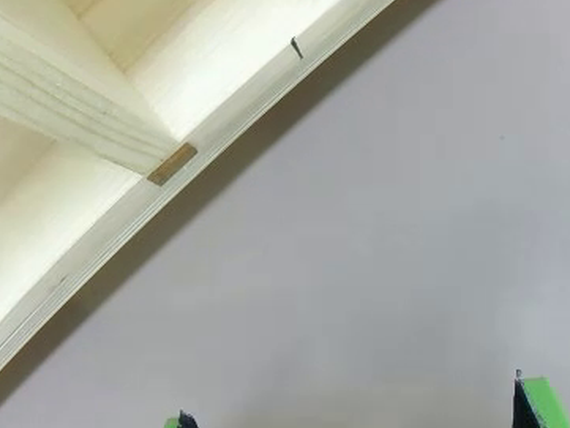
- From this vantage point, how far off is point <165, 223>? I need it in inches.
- The camera is 10.7 in from point <165, 223>.
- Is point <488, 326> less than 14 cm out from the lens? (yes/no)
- No.
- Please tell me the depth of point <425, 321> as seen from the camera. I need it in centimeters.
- The camera is 23.5 cm from point <425, 321>.
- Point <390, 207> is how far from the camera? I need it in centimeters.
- Its depth is about 24.6 cm.
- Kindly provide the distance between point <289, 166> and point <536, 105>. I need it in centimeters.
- They're about 11.5 cm apart.
